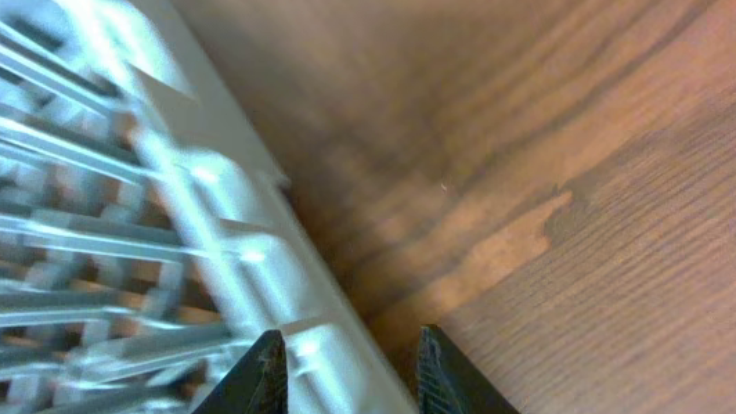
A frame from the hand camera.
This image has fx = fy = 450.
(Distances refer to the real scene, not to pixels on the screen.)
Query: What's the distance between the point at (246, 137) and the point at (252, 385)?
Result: 167 millimetres.
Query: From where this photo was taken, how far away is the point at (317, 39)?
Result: 246 millimetres.
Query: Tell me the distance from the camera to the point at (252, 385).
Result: 72 millimetres.
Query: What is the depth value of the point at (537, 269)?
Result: 203 millimetres.
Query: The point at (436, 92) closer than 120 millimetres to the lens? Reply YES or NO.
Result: NO.
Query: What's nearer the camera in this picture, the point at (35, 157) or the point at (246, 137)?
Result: The point at (246, 137).
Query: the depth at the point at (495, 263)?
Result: 207 millimetres.
